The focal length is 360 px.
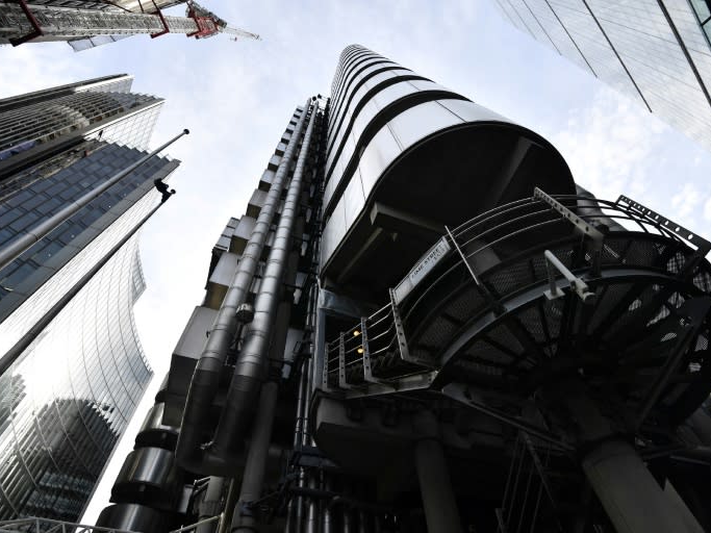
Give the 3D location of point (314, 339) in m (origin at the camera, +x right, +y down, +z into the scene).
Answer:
(-1.31, 2.41, 12.04)

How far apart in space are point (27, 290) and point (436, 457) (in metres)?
55.3

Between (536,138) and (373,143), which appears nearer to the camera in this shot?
(536,138)

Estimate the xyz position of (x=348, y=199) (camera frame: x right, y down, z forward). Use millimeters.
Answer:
(-259, -2684, 14518)

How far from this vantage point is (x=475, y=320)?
657 centimetres

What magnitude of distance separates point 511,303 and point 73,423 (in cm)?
8683

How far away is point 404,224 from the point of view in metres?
11.5

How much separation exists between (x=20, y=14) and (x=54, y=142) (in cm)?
3278

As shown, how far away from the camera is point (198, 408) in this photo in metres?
10.6

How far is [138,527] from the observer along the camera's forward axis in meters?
18.6

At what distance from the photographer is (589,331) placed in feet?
25.5

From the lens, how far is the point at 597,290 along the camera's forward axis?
6436 millimetres

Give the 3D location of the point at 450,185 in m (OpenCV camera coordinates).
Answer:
(3.11, -2.64, 11.76)

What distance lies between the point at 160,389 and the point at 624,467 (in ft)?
68.7

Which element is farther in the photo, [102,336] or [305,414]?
[102,336]

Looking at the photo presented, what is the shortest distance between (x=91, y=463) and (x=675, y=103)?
10097 centimetres

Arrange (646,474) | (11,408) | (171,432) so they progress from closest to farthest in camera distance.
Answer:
(646,474) < (171,432) < (11,408)

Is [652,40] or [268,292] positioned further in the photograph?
[652,40]

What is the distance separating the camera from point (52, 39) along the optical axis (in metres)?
39.2

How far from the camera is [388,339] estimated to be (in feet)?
34.2

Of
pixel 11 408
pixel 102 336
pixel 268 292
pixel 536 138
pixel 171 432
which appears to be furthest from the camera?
pixel 102 336

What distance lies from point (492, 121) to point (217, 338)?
10783 millimetres

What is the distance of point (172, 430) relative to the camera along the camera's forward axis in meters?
20.8
